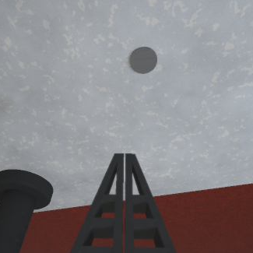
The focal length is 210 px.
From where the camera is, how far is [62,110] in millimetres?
220

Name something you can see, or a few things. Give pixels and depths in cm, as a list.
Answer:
- coin (143, 60): 17.9 cm

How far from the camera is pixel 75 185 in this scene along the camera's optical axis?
0.320 meters

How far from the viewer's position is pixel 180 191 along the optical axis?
0.324 m

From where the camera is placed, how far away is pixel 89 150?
0.262 meters

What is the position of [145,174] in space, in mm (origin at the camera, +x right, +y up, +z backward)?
(27, -69, -295)

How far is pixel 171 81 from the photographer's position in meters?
0.194

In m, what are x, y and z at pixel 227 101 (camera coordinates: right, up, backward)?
(0.097, 0.023, -0.207)

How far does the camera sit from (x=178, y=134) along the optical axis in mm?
240

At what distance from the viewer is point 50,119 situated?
22.8cm

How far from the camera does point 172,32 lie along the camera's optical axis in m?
0.165
